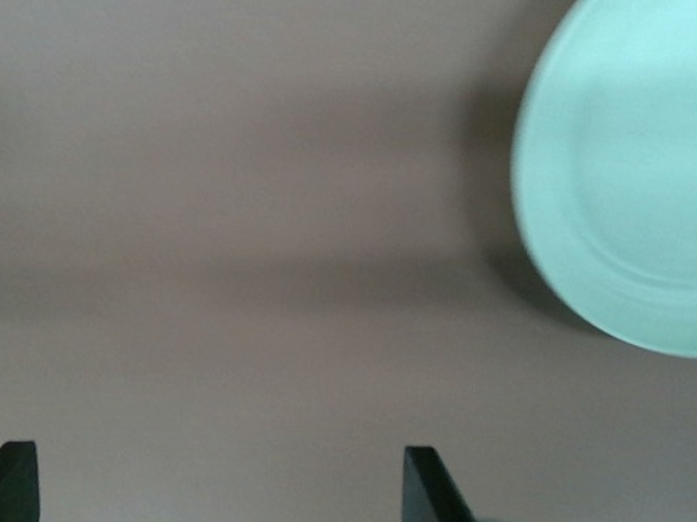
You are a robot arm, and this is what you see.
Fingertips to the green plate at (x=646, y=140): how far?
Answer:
I estimate 26.8cm.
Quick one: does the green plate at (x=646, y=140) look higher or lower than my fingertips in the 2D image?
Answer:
The green plate at (x=646, y=140) is higher in the 2D image.
